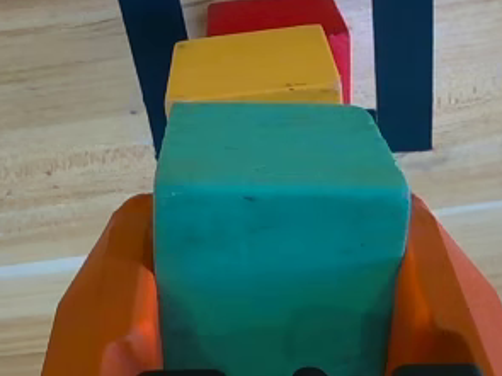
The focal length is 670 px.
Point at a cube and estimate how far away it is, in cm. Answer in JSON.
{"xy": [274, 232], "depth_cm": 10.9}
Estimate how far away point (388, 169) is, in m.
0.109
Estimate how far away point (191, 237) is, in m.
0.110
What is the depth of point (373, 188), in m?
0.105
